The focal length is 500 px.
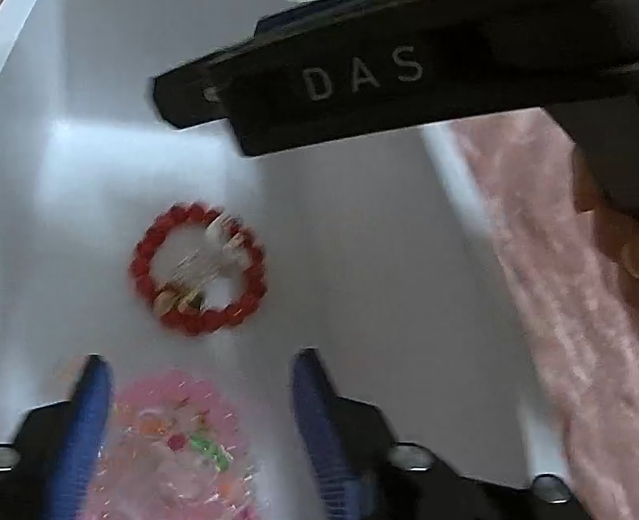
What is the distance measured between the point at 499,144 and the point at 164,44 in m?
0.282

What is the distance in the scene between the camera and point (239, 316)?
22.2 centimetres

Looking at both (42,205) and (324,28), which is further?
(42,205)

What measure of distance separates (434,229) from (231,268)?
0.345 ft

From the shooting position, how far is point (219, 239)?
0.797 ft

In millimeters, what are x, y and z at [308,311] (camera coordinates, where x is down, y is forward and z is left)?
(25, 240, 5)

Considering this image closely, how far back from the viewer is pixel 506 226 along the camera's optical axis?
35.0 cm

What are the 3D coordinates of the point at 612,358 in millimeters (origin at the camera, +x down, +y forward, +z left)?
(70, 310, -218)

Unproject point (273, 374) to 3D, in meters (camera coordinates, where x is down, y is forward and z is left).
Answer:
(0.051, 0.216, 0.019)

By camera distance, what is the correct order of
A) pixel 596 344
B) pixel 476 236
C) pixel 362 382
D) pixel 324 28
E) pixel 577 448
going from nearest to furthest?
pixel 324 28 → pixel 476 236 → pixel 362 382 → pixel 577 448 → pixel 596 344

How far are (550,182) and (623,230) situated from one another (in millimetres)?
295

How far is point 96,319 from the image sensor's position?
0.198 meters

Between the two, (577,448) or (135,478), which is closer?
(135,478)

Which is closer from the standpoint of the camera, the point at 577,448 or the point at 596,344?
the point at 577,448

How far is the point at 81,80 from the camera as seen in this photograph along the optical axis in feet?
0.767

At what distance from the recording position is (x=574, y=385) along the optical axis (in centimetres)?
28.5

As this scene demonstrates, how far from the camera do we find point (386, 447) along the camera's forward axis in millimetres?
90

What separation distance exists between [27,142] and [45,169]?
45 mm

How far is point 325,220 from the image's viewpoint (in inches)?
10.02

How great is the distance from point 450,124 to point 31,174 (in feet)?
1.040

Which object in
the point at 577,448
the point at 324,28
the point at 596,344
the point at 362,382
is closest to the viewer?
the point at 324,28

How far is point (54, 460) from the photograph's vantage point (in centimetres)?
7.3
